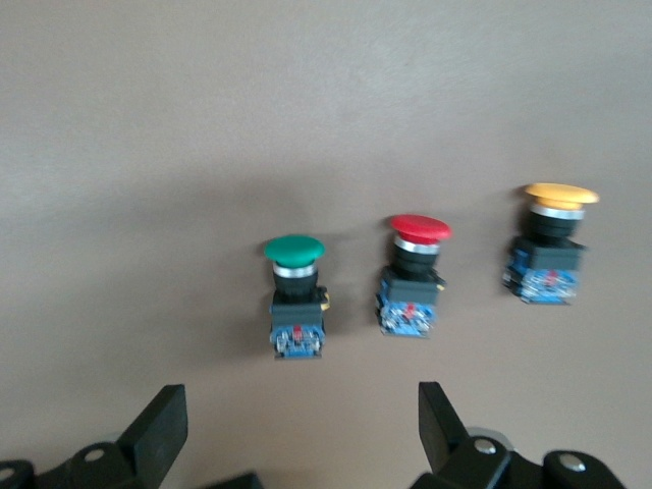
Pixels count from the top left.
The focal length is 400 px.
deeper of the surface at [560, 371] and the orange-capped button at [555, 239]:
the surface at [560, 371]
